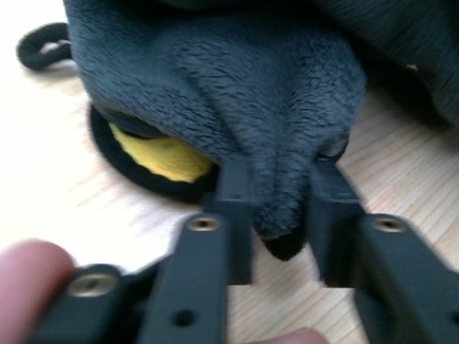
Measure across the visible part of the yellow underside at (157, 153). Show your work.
Real span ≈ 1.3 cm
Edges: (151, 170), (164, 138)
Apparent span = √((164 - 151)² + (170 - 138)²) = 35 px
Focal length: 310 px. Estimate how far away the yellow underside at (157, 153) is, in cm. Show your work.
Distance from the camera = focal length × real span / apparent span = 310 × 1.3 / 35 = 11.5 cm
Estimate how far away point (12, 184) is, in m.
0.132
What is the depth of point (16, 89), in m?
0.160
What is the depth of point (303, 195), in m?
0.087
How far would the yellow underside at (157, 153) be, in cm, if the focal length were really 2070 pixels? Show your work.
Distance from the camera = focal length × real span / apparent span = 2070 × 1.3 / 35 = 76.9 cm
